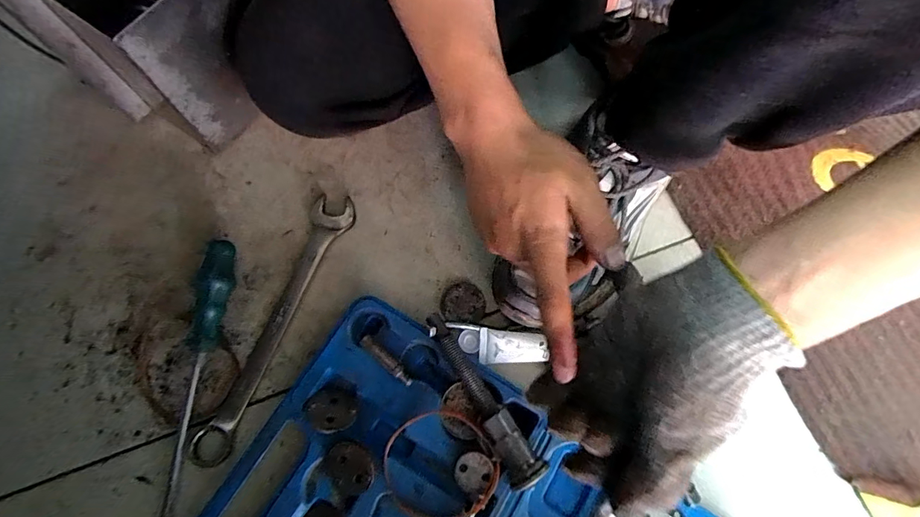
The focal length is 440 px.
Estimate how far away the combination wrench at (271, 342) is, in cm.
40.3
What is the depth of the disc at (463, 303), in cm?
41.8
